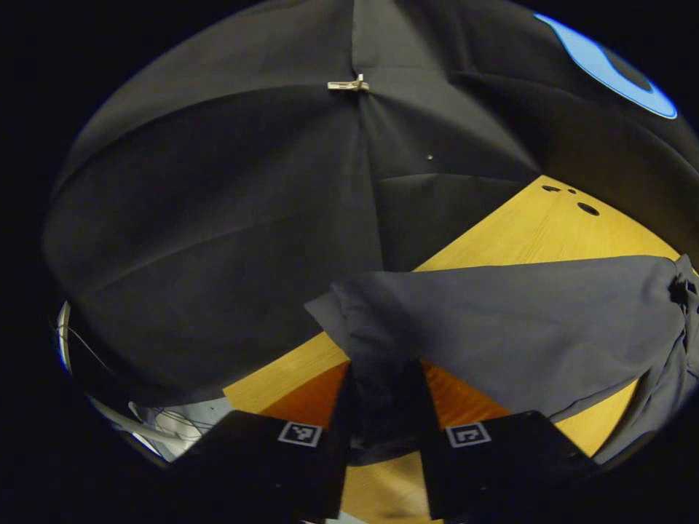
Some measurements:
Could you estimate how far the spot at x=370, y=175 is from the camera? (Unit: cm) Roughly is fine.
51 cm

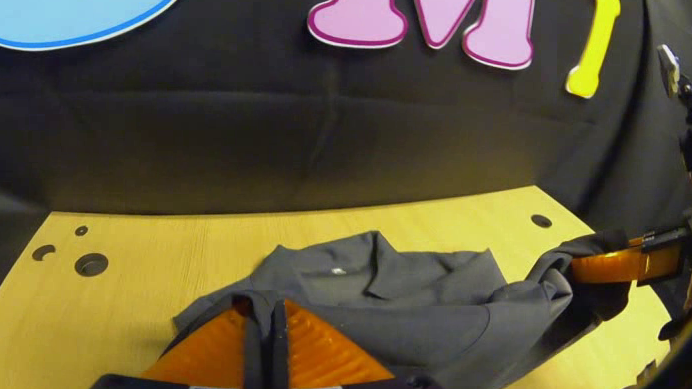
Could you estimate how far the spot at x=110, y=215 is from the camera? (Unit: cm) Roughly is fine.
43 cm

